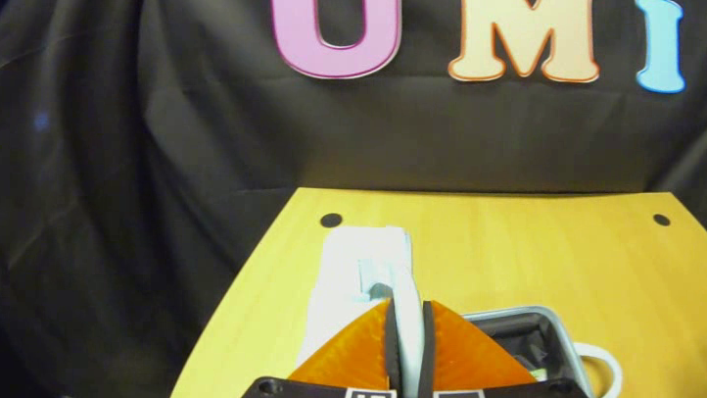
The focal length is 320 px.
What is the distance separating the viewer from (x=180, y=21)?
56.4 centimetres

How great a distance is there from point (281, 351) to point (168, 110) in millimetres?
681

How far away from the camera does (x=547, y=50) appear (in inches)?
18.38

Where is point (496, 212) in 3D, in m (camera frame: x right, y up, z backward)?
(0.319, -0.038, -0.649)

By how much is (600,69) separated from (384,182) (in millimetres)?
587

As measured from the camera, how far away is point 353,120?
2.153 ft

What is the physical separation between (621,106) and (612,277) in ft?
1.42

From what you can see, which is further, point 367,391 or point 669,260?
point 669,260

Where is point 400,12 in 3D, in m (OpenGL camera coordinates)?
(0.072, 0.396, -0.487)

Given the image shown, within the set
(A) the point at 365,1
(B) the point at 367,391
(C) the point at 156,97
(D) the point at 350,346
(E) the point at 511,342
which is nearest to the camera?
(B) the point at 367,391

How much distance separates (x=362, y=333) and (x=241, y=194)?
2.599 ft

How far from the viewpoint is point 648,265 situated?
0.41 m

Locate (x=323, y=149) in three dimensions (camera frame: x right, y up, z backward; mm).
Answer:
(-72, 129, -723)

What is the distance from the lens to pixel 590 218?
568 mm

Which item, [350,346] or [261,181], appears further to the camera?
[261,181]

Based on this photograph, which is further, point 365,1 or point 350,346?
point 365,1

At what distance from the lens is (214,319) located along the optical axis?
0.48m

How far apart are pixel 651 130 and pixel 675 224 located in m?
0.29

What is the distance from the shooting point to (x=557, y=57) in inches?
18.42

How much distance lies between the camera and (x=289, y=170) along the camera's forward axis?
0.79 meters

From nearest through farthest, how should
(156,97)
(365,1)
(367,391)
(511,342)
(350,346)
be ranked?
(367,391), (350,346), (511,342), (365,1), (156,97)

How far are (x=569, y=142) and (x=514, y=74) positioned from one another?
0.23 metres

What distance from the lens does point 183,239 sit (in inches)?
31.92
